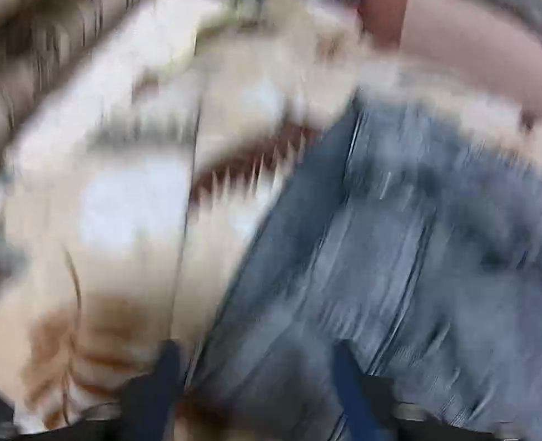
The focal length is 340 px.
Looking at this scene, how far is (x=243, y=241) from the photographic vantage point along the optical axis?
22.0cm

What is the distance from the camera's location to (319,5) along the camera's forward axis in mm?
602

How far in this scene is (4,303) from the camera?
18.7 cm

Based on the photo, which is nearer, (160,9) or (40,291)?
(40,291)

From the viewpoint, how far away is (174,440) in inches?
5.79

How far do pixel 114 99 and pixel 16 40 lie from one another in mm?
138

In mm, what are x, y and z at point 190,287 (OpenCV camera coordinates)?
(-46, 38, 190)

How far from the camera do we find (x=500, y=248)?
197 millimetres

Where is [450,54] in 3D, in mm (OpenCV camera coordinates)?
(368, -350, 573)

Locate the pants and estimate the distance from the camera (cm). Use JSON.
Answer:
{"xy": [450, 267], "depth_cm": 18.2}

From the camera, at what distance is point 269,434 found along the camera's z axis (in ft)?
0.50

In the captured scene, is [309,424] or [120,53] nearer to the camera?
[309,424]

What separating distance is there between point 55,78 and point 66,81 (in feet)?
0.07

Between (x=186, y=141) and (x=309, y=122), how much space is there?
0.13 m

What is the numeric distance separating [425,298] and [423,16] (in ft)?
2.12

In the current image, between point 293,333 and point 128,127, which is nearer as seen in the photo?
point 293,333

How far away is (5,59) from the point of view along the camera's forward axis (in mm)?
223

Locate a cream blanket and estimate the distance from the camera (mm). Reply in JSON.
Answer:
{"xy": [122, 211], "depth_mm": 238}

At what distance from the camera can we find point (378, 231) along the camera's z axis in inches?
7.69
